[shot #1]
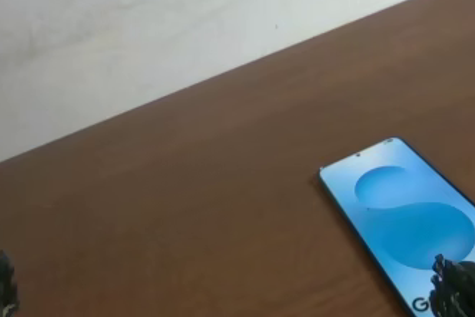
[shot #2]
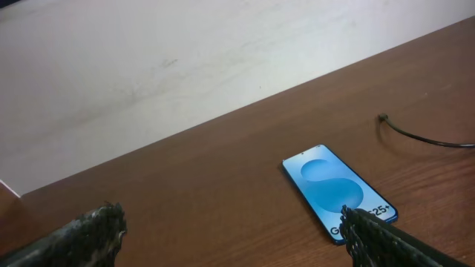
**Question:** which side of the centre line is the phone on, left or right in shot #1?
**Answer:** right

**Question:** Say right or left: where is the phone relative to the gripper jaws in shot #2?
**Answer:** right

